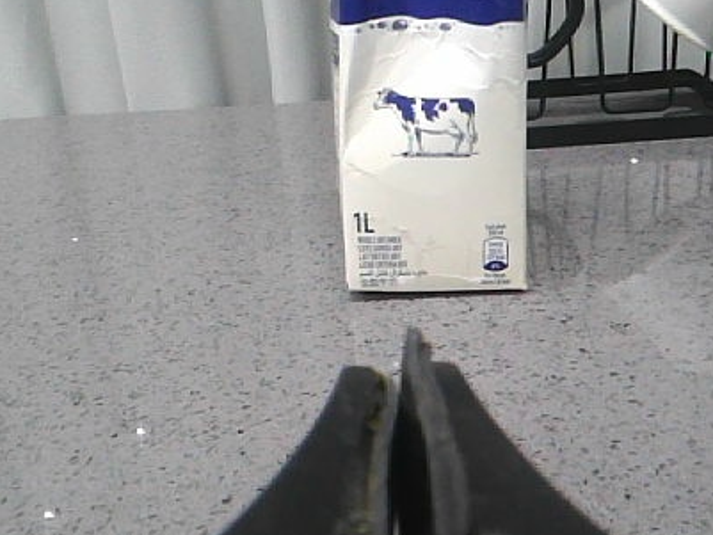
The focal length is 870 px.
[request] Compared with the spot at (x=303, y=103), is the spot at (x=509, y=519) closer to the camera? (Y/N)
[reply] Y
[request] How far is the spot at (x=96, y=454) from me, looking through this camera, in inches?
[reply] approximately 11.2 inches
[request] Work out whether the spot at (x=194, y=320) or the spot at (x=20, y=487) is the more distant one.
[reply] the spot at (x=194, y=320)
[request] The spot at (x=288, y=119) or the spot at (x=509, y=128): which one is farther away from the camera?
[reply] the spot at (x=288, y=119)
